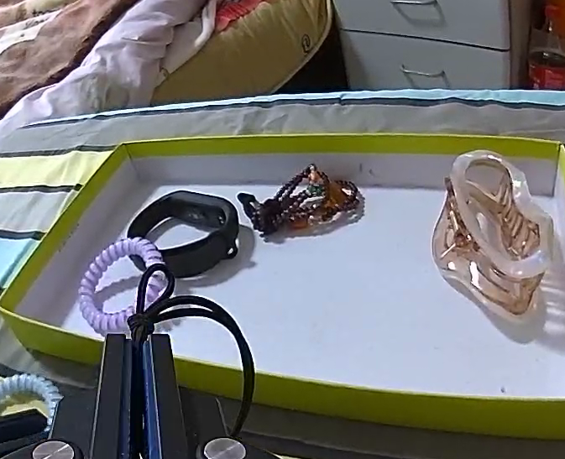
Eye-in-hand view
The z-distance from the camera to point 522,241 is 20.1 centimetres.
The z-distance from the camera to point 61,280 is 27.0 centimetres.
The z-distance from the camera to point 529,294 is 20.7 centimetres.
